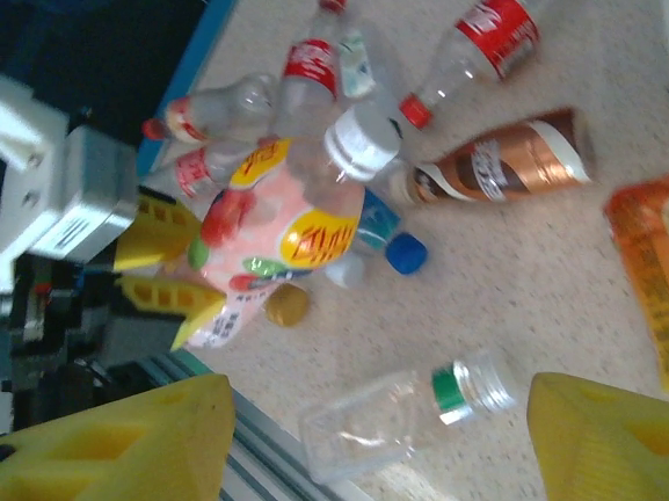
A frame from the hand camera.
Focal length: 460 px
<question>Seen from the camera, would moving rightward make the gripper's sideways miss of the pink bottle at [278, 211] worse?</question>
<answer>yes</answer>
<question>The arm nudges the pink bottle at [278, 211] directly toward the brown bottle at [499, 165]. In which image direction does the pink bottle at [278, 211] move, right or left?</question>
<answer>right</answer>
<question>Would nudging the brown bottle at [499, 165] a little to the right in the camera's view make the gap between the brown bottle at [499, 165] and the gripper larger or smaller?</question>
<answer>larger</answer>
